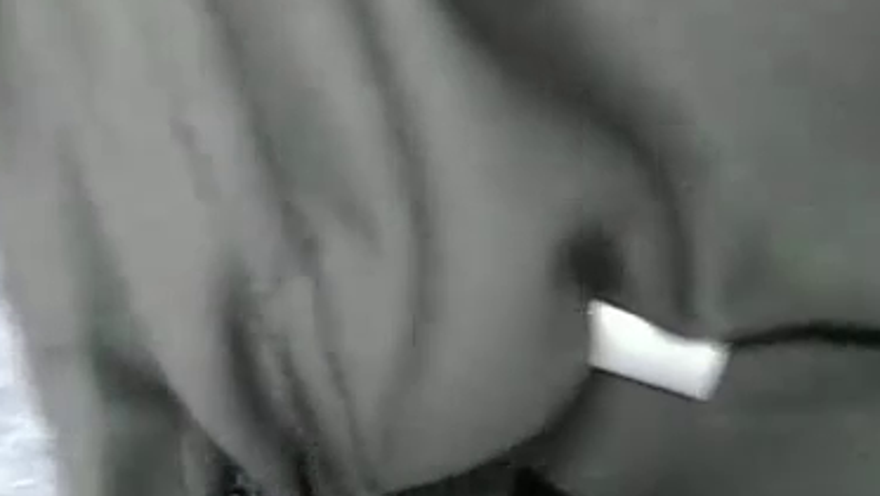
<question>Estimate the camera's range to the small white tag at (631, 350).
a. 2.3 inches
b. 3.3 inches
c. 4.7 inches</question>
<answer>c</answer>
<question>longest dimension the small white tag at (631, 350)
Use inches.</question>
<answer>0.6 inches</answer>
